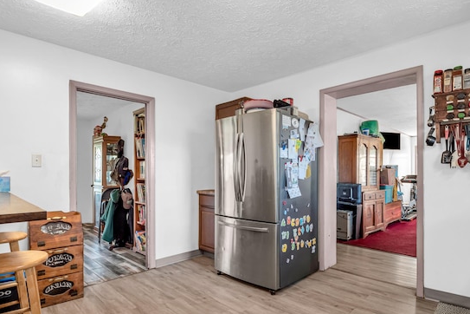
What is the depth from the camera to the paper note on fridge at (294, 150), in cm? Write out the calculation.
Opposite edges: (294, 138), (294, 159)
True size parallel to the image plane ≈ 21.5 cm
Apparent size = 159 - 138 = 21 px
Focal length ≈ 280 px
Depth = focal length * true size / apparent size = 280 * 21.5 / 21 = 286.7 cm
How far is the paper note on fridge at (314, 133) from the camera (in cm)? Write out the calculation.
Opposite edges: (311, 122), (319, 148)
True size parallel to the image plane ≈ 30.3 cm
Apparent size = sqrt((319 - 311)^2 + (148 - 122)^2) = 27 px
Depth = focal length * true size / apparent size = 280 * 30.3 / 27 = 314.2 cm
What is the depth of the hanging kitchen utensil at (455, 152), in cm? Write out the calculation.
Opposite edges: (458, 125), (455, 167)
True size parallel to the image plane ≈ 36.9 cm
Apparent size = sqrt((458 - 455)^2 + (167 - 125)^2) = 42 px
Depth = focal length * true size / apparent size = 280 * 36.9 / 42 = 246.0 cm
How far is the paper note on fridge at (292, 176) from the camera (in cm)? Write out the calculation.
Opposite edges: (290, 161), (291, 187)
True size parallel to the image plane ≈ 27.2 cm
Apparent size = sqrt((291 - 290)^2 + (187 - 161)^2) = 26 px
Depth = focal length * true size / apparent size = 280 * 27.2 / 26 = 292.9 cm
